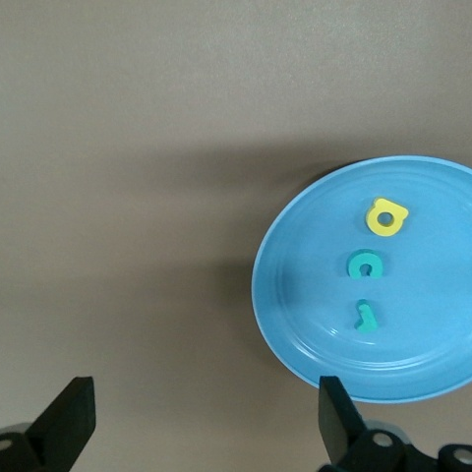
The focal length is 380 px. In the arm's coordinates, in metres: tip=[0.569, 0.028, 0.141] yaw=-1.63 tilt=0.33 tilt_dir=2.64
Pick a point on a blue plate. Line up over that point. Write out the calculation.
Blue plate: at (455, 295)
Where the gripper would land: (245, 250)
Error right in the image: about 0.159 m
Error up in the image: about -0.029 m
Image right, in the arm's axes = (cos(yaw), sin(yaw)) = (cos(-1.63), sin(-1.63)) = (-0.059, -0.998)
Image up, in the arm's axes = (-sin(yaw), cos(yaw)) = (0.998, -0.059)
Move = error right * image right + error up * image up = 0.159 * (-0.059, -0.998) + (-0.029) * (0.998, -0.059) = (-0.038, -0.157) m
Target = tip + move = (0.569, 0.028) + (-0.038, -0.157) = (0.531, -0.129) m
Length of the move = sqrt((-0.038)^2 + (-0.157)^2) = 0.162 m
Lined up already (within 0.02 m)? 0.162 >= 0.02, so no
